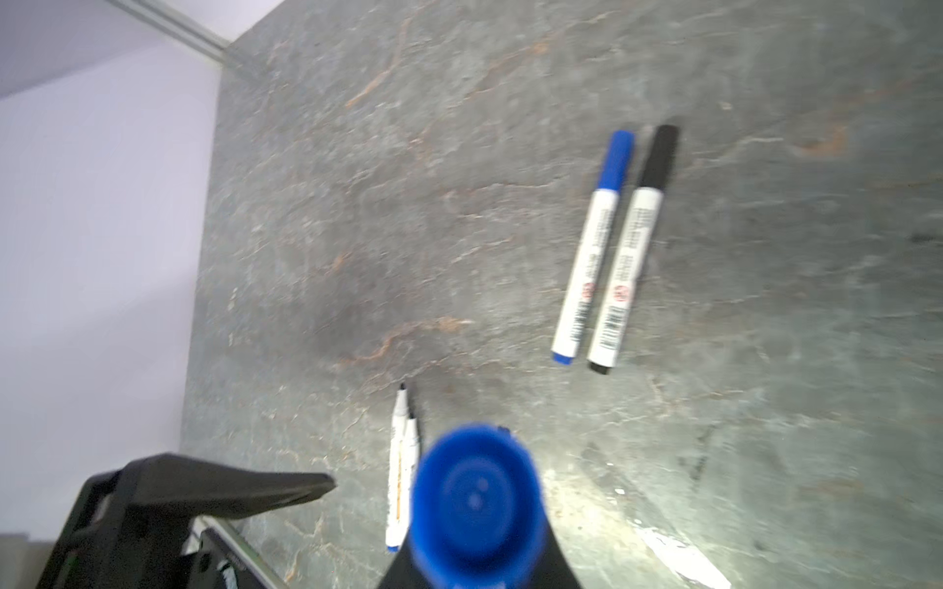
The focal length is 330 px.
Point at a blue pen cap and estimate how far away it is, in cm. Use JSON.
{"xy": [479, 520], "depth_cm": 6.2}
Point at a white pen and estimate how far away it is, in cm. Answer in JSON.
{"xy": [401, 408], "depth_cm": 28.1}
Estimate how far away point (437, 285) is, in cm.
28.1
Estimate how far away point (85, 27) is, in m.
0.50
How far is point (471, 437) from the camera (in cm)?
6.2
